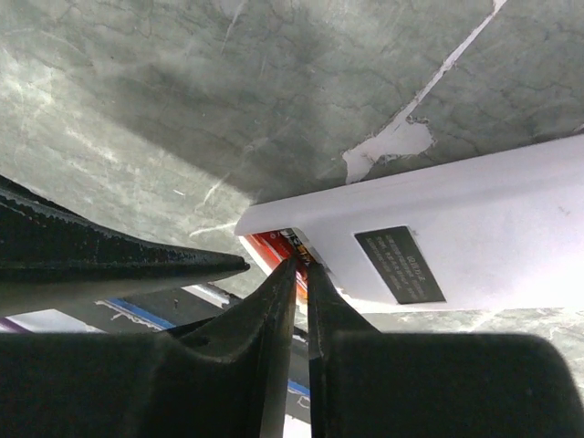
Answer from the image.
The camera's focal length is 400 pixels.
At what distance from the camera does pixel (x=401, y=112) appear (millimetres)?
About 107 millimetres.
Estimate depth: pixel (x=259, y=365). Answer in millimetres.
About 65 millimetres.
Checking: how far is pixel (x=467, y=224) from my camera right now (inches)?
About 4.2 inches.
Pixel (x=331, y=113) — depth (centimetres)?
About 11.4 centimetres.
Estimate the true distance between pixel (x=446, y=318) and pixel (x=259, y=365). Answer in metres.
About 0.126 metres.
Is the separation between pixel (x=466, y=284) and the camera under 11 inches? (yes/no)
Yes.
